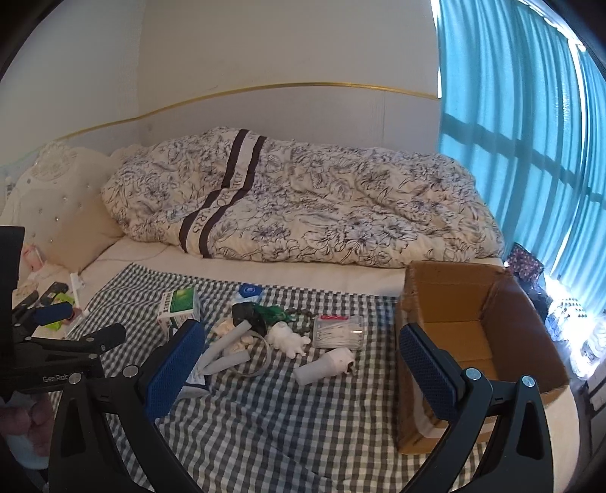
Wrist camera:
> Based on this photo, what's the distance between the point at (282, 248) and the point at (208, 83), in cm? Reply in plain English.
The straight-line distance between the point at (282, 248) and the point at (208, 83) is 128.3 cm.
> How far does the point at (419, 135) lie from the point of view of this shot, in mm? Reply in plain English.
The point at (419, 135) has a depth from the camera of 1070 mm.
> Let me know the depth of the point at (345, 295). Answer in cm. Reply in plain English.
In camera coordinates, the point at (345, 295) has a depth of 51.4 cm.
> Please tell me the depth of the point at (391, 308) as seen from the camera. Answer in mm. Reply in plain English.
The range from the camera to the point at (391, 308) is 473 mm.
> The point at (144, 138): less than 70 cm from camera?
no
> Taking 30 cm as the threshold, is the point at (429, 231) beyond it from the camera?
yes
